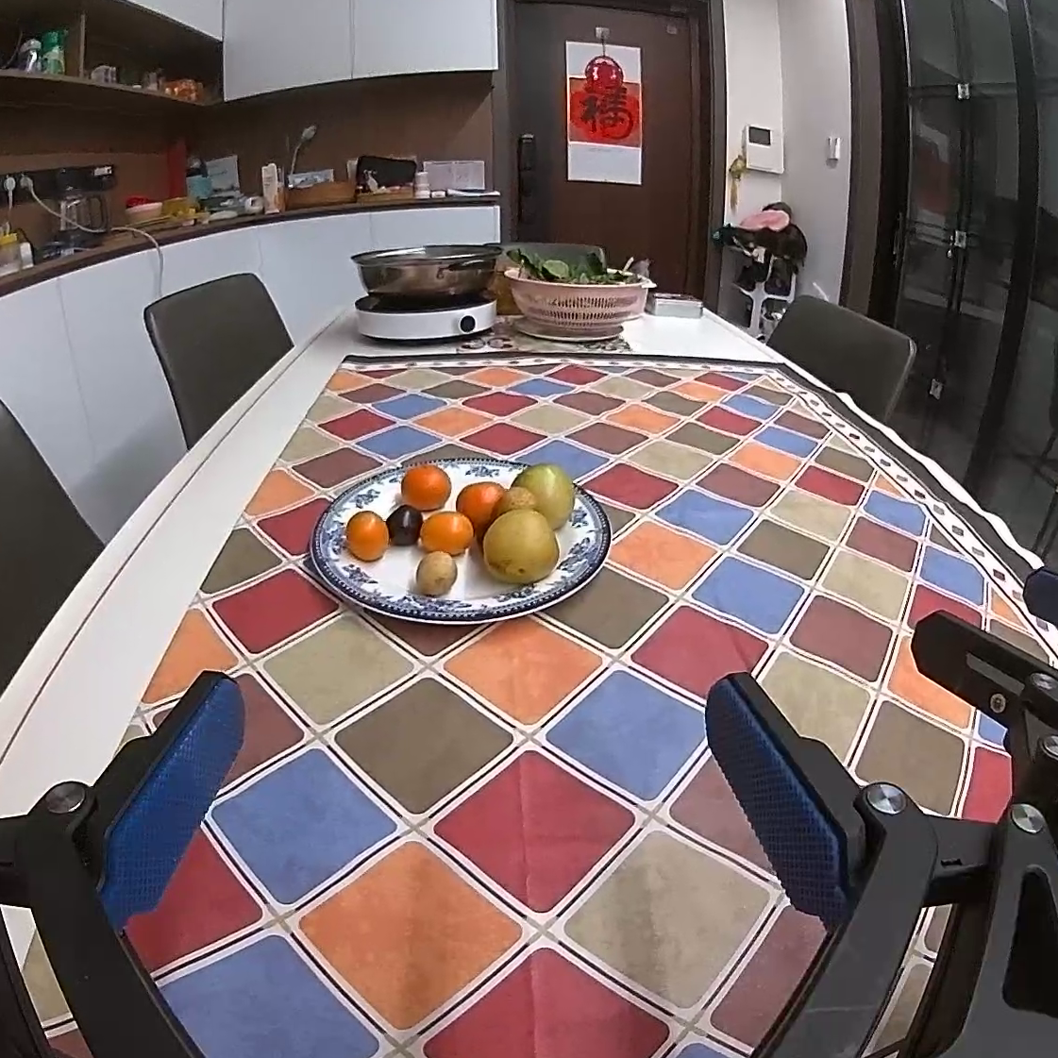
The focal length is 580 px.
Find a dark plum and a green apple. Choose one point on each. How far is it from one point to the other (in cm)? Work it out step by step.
Dark plum: pixel (404, 524), depth: about 41.8 cm
Green apple: pixel (545, 493), depth: about 42.0 cm
Gap across the image: about 10.4 cm
Depth gap = 42.0 - 41.8 = 0.2 cm
Straight-line distance = sqrt(gap across the image^2 + depth gap^2) = sqrt(10.4^2 + 0.2^2) = 10.4 cm
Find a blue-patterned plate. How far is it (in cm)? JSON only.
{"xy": [580, 562], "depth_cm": 39.1}
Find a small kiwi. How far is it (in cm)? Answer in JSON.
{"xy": [435, 572], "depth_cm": 36.9}
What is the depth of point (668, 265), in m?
2.37
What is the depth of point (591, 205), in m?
2.25
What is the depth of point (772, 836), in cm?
7.1
